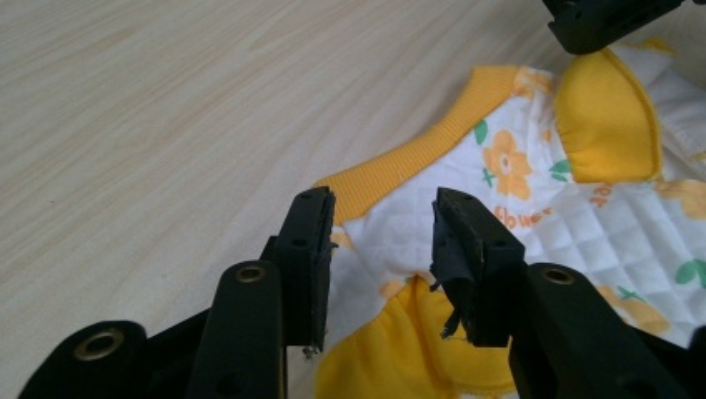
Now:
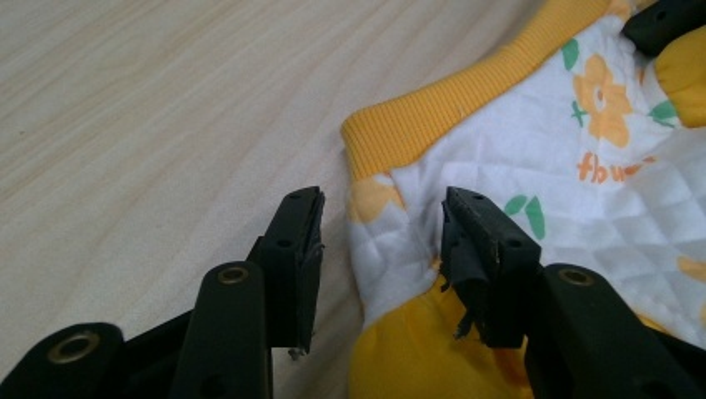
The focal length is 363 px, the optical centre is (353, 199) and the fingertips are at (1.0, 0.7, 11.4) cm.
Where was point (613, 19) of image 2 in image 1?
[518, 99]
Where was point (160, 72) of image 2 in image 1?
[165, 150]
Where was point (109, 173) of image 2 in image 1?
[123, 234]
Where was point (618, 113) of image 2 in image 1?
[520, 175]
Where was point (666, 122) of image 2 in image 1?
[563, 176]
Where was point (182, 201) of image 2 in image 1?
[182, 256]
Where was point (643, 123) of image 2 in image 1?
[540, 181]
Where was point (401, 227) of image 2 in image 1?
[351, 266]
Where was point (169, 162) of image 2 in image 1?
[171, 224]
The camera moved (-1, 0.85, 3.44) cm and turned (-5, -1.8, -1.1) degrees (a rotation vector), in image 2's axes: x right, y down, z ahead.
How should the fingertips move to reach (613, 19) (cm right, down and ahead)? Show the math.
Same point in image 1: (518, 99)
Lens distortion: small
Corrected for the turn = (518, 99) rotated by (5, 1.8, 1.1) degrees = (539, 66)
Parallax in x = 539 - 613 = -74 px
Pixels from centre = 539 - 353 = 186 px
Depth = (focal length · move right - pixels from centre · move ahead) / parallax = (363 · (-1) - 186 · 3.44) / (-74) = (-363 - 639.84) / (-74) = -1002.84 / (-74) = 13.6 cm
Right of the camera ≈ 9.9 cm
Down from the camera ≈ -6.9 cm
Offset = (right, down, depth) - fingertips = (9.9, -6.9, 13.6) - (1.0, 0.7, 11.4) = (8.9, -7.6, 2.2) cm
Between the fingers? no
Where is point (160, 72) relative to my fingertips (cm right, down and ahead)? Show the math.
Same point in image 1: (165, 150)
Lens distortion: small
Corrected for the turn = (165, 150) rotated by (5, 1.8, 1.1) degrees = (178, 115)
Parallax in y = 115 - 72 = 43 px
Pixels from centre = 115 - 199 = -84 px
Depth = (focal length · move down - pixels from centre · move ahead) / parallax = (363 · 0.85 - (-84) · 3.44) / 43 = (308.55 - (-288.96)) / 43 = 597.51 / 43 = 13.9 cm
Right of the camera = (x - centre x) · depth / focal length = (160 - 353) · 13.9 / 363 = -7.4 cm
Down from the camera = (y - centre y) · depth / focal length = (72 - 199) · 13.9 / 363 = -4.9 cm
Offset = (right, down, depth) - fingertips = (-7.4, -4.9, 13.9) - (1.0, 0.7, 11.4) = (-8.4, -5.6, 2.5) cm
Between the fingers? no
